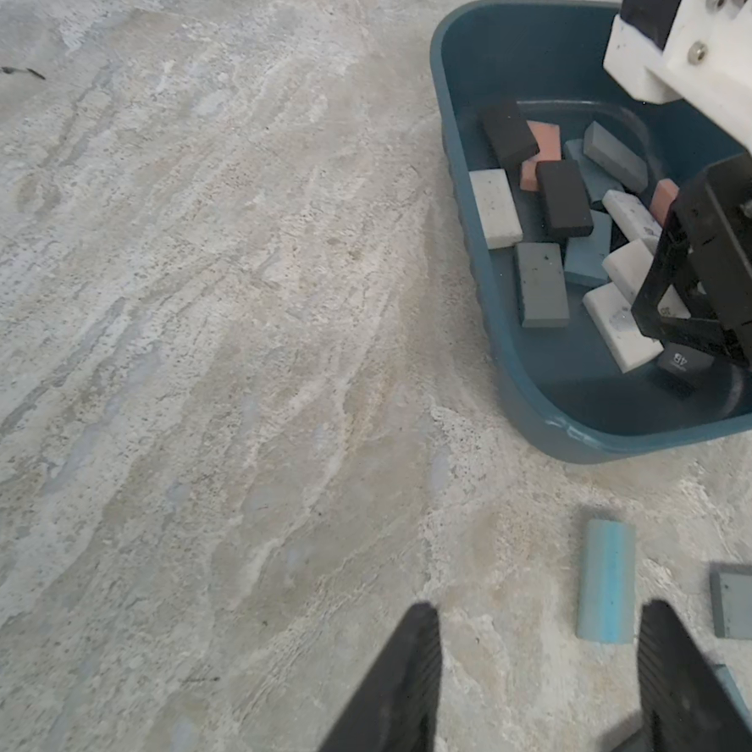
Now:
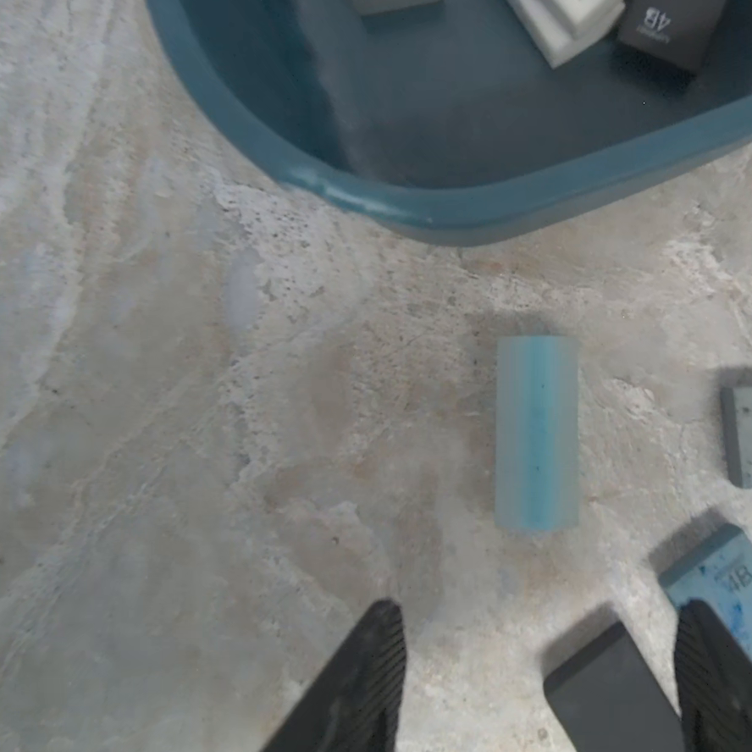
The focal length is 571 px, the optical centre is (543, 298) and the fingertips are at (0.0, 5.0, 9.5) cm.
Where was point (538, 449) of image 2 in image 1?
[613, 590]
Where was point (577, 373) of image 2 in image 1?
[633, 546]
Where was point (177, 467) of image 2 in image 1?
[386, 575]
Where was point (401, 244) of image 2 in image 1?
[532, 456]
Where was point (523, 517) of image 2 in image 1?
[600, 634]
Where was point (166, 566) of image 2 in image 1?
[370, 642]
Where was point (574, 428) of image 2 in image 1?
[631, 580]
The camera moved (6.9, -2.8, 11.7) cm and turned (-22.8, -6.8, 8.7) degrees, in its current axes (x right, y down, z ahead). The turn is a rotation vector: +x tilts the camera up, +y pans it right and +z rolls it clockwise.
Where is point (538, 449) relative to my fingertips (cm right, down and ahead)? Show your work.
Same point in image 1: (613, 590)
Lens distortion: small
With the camera's turn undone = (613, 590) rotated by (22.8, 6.8, -8.7) degrees = (696, 328)
Disparity in x = 696 − 538 = 158 px
Pixels from centre = 696 − 543 = 153 px
Depth = (focal length × move right − pixels from centre × move ahead) ÷ disparity = (571 × 6.9 − 153 × 11.7) ÷ 158 = (3939.9 − 1790.1) ÷ 158 = 2149.8 ÷ 158 = 13.6 cm
Right of the camera ≈ -0.1 cm
Down from the camera ≈ 3.4 cm
From the fingertips = (right, down, depth) − fingertips = (-0.1, 3.4, 13.6) − (0.0, 5.0, 9.5) = (-0.1, -1.6, 4.1) cm
Between the fingers? no
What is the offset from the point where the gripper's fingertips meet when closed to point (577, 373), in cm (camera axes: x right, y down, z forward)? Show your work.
Same point in image 1: (633, 546)
Lens distortion: small
With the camera's turn undone = (633, 546) rotated by (22.8, 6.8, -8.7) degrees = (713, 288)
Disparity in x = 713 − 577 = 136 px
Pixels from centre = 713 − 543 = 170 px
Depth = (focal length × move right − pixels from centre × move ahead) ÷ disparity = (571 × 6.9 − 170 × 11.7) ÷ 136 = (3939.9 − 1989) ÷ 136 = 1950.9 ÷ 136 = 14.3 cm
Right of the camera = (x − centre x) × depth ÷ focal length = (577 − 543) × 14.3 ÷ 571 = 0.9 cm
Down from the camera = (y − centre y) × depth ÷ focal length = (373 − 298) × 14.3 ÷ 571 = 1.9 cm
From the fingertips = (right, down, depth) − fingertips = (0.9, 1.9, 14.3) − (0.0, 5.0, 9.5) = (0.9, -3.1, 4.8) cm
Between the fingers? no
